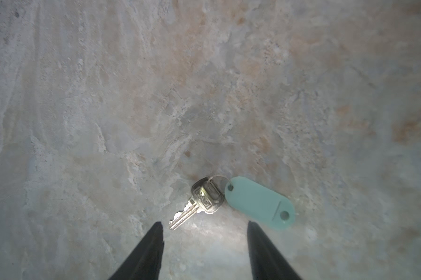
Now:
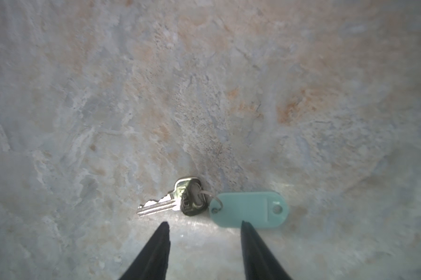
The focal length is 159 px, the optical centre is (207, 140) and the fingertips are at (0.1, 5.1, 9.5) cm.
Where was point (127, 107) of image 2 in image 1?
[228, 117]
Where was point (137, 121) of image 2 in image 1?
[237, 132]
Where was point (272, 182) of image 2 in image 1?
[380, 201]
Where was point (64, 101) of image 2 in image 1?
[164, 109]
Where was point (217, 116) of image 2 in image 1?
[324, 131]
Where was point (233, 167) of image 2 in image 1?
[337, 182]
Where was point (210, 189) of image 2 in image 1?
[309, 202]
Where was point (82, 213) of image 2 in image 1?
[168, 215]
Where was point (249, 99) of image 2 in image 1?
[362, 116]
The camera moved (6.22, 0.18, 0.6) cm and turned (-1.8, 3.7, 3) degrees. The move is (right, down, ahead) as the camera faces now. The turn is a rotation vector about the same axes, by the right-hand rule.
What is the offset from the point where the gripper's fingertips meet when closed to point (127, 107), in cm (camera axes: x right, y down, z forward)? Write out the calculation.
In image 1: (228, 117)
Lens distortion: small
Without the rotation = (228, 117) rotated by (1.8, -3.7, -3) degrees = (216, 111)
Disparity in x = 216 − 127 = 89 px
Pixels from centre = 216 − 207 = 9 px
Depth = (focal length × move right − pixels from centre × move ahead) / disparity = (159 × 6.22 − 9 × 0.6) / 89 = (988.98 − 5.4) / 89 = 983.58 / 89 = 11.1 cm
Right of the camera = (x − centre x) × depth / focal length = (127 − 207) × 11.1 / 159 = -5.6 cm
Down from the camera = (y − centre y) × depth / focal length = (107 − 140) × 11.1 / 159 = -2.3 cm
From the fingertips = (right, down, depth) − fingertips = (-5.6, -2.3, 11.1) − (0.1, 5.1, 9.5) = (-5.7, -7.4, 1.6) cm
Between the fingers? no
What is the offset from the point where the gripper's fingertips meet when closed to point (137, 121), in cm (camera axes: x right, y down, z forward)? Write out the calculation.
In image 1: (237, 132)
Lens distortion: small
Without the rotation = (237, 132) rotated by (1.8, -3.7, -3) degrees = (226, 126)
Disparity in x = 226 − 137 = 89 px
Pixels from centre = 226 − 207 = 19 px
Depth = (focal length × move right − pixels from centre × move ahead) / disparity = (159 × 6.22 − 19 × 0.6) / 89 = (988.98 − 11.4) / 89 = 977.58 / 89 = 11.0 cm
Right of the camera = (x − centre x) × depth / focal length = (137 − 207) × 11.0 / 159 = -4.8 cm
Down from the camera = (y − centre y) × depth / focal length = (121 − 140) × 11.0 / 159 = -1.3 cm
From the fingertips = (right, down, depth) − fingertips = (-4.8, -1.3, 11.0) − (0.1, 5.1, 9.5) = (-4.9, -6.4, 1.5) cm
Between the fingers? no
